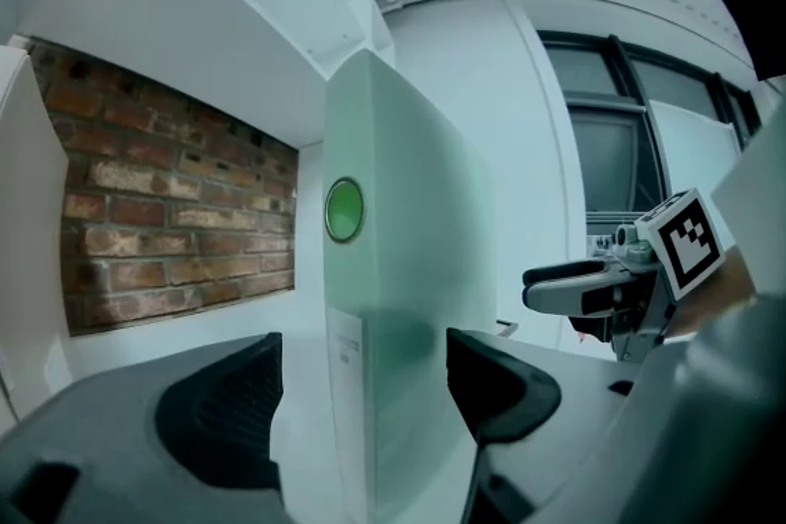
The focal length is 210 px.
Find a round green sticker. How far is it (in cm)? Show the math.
Position in the image: (344, 211)
Edges: (344, 178), (344, 242)
Apparent size = 242 - 178 = 64 px
Actual size ≈ 2.5 cm
Depth = focal length * actual size / apparent size = 210 * 2.5 / 64 = 8.2 cm
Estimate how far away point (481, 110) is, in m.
0.839
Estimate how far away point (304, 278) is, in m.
0.550
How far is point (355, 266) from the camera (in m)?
0.073
